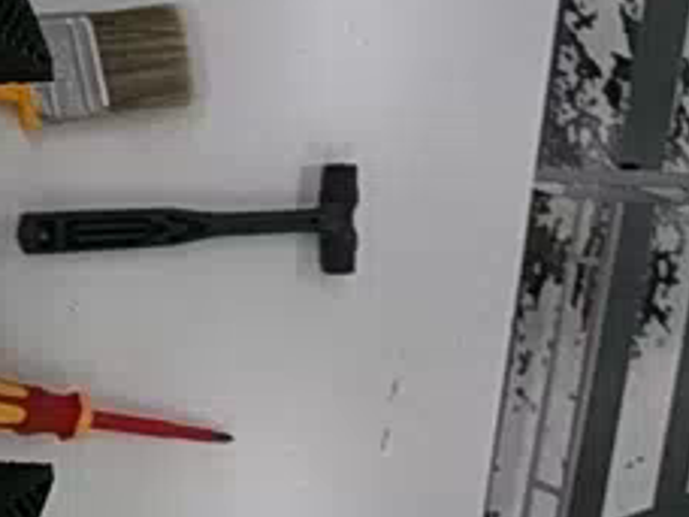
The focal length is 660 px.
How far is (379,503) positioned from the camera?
0.499 meters

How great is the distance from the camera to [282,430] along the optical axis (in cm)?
42.8

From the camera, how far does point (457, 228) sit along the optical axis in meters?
0.516

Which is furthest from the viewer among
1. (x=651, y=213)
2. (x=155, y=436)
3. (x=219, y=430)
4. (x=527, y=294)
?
(x=651, y=213)

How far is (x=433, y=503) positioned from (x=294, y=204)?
28.9cm

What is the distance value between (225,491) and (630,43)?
6.789ft

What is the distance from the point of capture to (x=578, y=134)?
1957 millimetres

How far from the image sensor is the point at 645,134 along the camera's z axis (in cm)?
221.0

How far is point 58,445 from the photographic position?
1.088ft

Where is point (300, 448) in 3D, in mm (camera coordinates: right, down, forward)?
(-30, 129, 441)

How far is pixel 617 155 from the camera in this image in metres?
2.118

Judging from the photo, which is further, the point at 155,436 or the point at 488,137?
the point at 488,137

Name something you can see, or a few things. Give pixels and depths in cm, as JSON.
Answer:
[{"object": "brush", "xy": [140, 58], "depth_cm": 32.1}, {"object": "hammer", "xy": [185, 225], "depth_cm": 34.9}]

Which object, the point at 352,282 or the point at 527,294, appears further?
the point at 527,294

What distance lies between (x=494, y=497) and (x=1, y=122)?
6.243ft

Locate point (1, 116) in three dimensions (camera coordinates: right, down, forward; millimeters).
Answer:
(-160, -66, 295)

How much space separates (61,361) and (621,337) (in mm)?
2252

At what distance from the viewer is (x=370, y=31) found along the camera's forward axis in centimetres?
43.4
